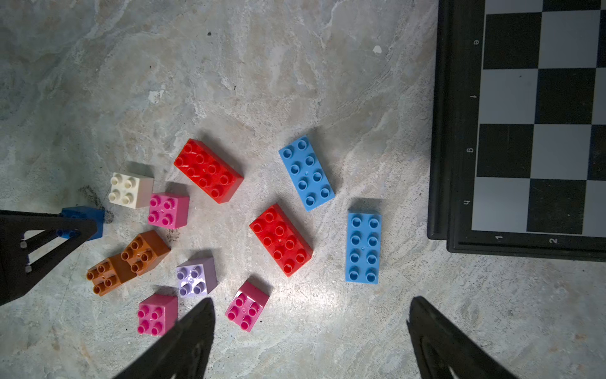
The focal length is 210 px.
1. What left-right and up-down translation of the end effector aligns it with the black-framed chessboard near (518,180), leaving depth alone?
To aim the arm at the black-framed chessboard, jog it 16.2 centimetres to the right and 1.8 centimetres up.
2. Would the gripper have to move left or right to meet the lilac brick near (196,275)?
Relative to the gripper, the lilac brick near (196,275) is on the left.
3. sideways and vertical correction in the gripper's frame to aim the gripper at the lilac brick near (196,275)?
To line the gripper up with the lilac brick near (196,275) in its own frame, it should move 11.8 centimetres to the left and 8.8 centimetres down.
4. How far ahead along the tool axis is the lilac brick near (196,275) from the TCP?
Ignoring sideways offset, the lilac brick near (196,275) is ahead of the fingertips along the tool axis by 9.6 centimetres.
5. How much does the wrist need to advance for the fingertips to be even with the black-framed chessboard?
Along the gripper's pointing direction, the black-framed chessboard lies ahead of the fingertips by 8.9 centimetres.
